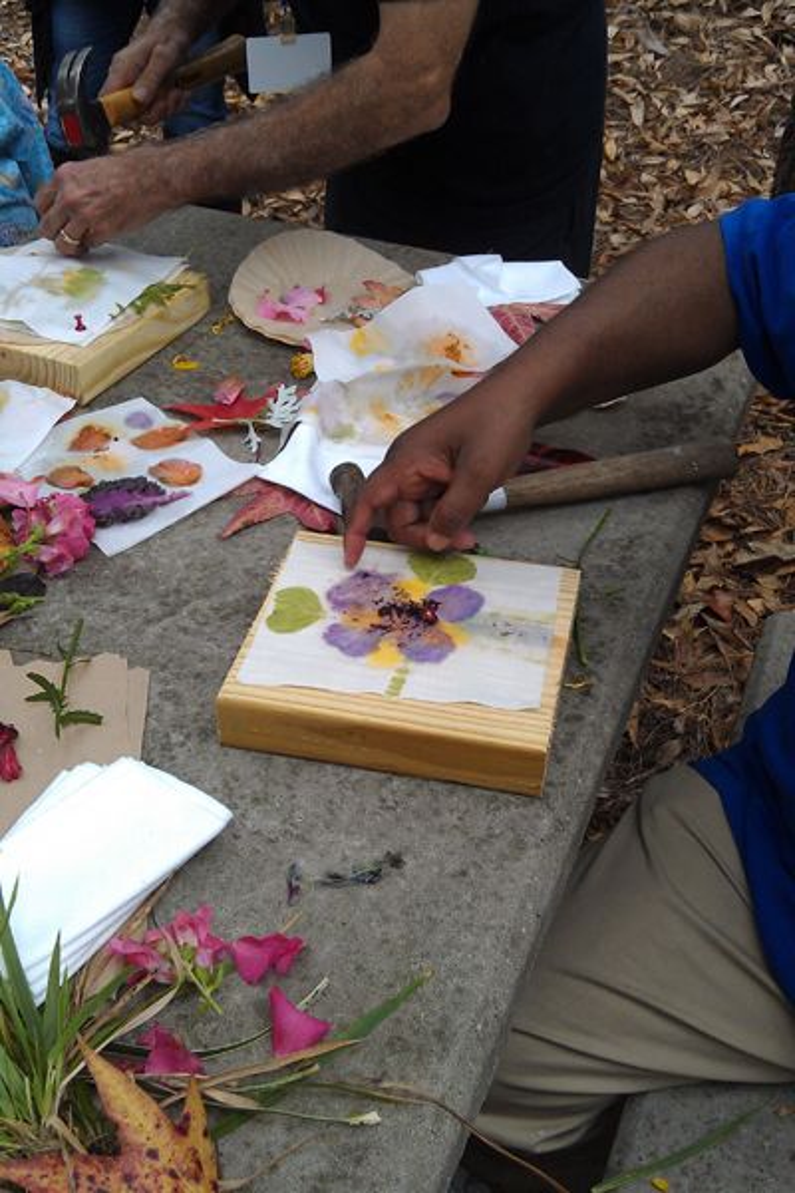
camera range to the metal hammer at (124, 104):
7.1ft.
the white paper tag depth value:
6.9ft.
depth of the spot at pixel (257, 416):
5.9ft.
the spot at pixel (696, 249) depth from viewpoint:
5.2ft.
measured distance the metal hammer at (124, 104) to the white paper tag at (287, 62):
0.7ft.
